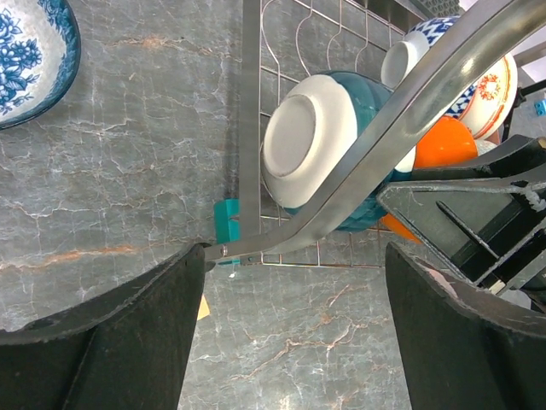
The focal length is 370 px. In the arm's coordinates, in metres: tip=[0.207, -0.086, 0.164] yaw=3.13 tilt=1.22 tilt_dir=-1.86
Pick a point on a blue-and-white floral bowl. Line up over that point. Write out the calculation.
Blue-and-white floral bowl: pixel (4, 42)
Where the gripper would land: (169, 273)
Gap right in the picture: about -0.118 m
Gap up in the picture: about 0.136 m
Picture right, in the arm's axes = (cos(yaw), sin(yaw)) = (cos(3.13), sin(3.13)) = (-1.000, 0.012)
Picture up, in the arm's axes = (-sin(yaw), cos(yaw)) = (-0.012, -1.000)
Move = gap right * picture right + gap up * picture up = -0.118 * (-1.000, 0.012) + 0.136 * (-0.012, -1.000) = (0.116, -0.137) m
Target = tip + move = (0.207, -0.086) + (0.116, -0.137) = (0.323, -0.223) m
Length of the move = sqrt(0.116^2 + (-0.137)^2) = 0.180 m
Lined up before moving (within 0.02 m)? 0.180 >= 0.02, so no
